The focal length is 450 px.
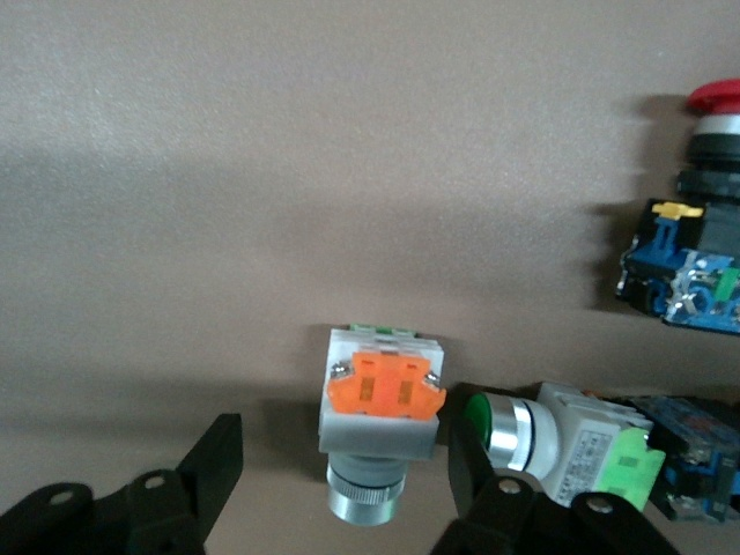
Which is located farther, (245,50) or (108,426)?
(108,426)

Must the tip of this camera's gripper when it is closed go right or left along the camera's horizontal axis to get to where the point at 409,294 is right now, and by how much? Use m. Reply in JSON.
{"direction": "right", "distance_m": 0.023}

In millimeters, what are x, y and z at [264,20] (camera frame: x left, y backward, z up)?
(34, -136, 81)

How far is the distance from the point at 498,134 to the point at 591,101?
3.3 centimetres

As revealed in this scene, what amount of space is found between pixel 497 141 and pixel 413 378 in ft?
0.271

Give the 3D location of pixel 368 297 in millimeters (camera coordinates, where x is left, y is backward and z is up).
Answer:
(2, -158, -5)

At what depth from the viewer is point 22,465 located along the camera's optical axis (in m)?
0.161

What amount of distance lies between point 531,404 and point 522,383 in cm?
1.4

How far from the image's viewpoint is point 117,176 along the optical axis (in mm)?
143

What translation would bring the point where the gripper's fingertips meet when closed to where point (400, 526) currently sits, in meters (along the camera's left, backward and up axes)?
(-0.021, -0.015, -0.036)

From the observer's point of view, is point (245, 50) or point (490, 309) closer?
point (245, 50)

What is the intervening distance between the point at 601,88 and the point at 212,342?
158 mm

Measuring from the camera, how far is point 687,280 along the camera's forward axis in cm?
13.6

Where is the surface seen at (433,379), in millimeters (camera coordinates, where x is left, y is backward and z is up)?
(-18, -138, -30)

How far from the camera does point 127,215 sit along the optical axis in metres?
0.146

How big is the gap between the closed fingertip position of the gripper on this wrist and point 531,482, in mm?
73

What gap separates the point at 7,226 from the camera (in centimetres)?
14.4

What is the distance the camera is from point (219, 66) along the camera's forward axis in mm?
138

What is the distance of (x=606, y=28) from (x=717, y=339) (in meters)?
0.122

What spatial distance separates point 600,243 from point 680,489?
0.085 meters

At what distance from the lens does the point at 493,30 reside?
0.465 ft

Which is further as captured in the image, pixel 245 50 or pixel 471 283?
pixel 471 283

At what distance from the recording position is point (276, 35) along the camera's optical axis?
0.138m

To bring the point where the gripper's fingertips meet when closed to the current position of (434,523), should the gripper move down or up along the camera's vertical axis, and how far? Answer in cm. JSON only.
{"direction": "down", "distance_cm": 3.5}

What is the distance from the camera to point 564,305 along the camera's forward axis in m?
0.164
